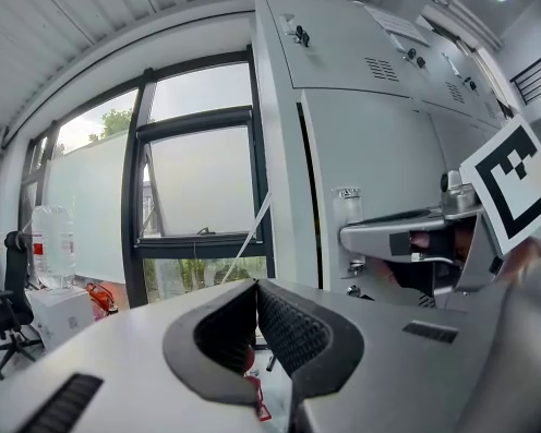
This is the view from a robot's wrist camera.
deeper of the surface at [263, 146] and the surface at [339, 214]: the surface at [263, 146]
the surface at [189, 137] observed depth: 39.1 inches
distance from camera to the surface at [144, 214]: 38.0 inches
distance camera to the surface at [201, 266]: 39.5 inches
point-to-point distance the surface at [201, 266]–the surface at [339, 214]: 40.1 inches
